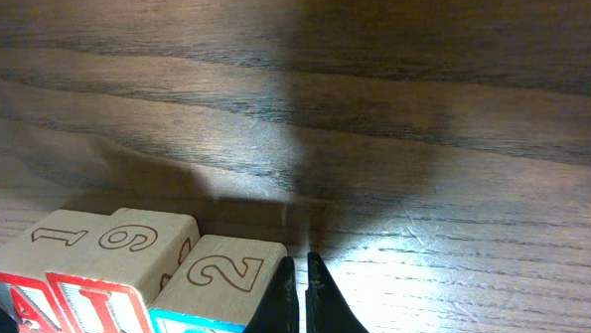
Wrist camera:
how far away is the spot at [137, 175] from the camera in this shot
10.1 centimeters

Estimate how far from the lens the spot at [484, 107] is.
7.0 centimeters

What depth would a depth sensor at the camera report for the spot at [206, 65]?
7.9 centimeters

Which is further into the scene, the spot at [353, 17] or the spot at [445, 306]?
the spot at [445, 306]

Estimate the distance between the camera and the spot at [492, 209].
7.9 centimeters

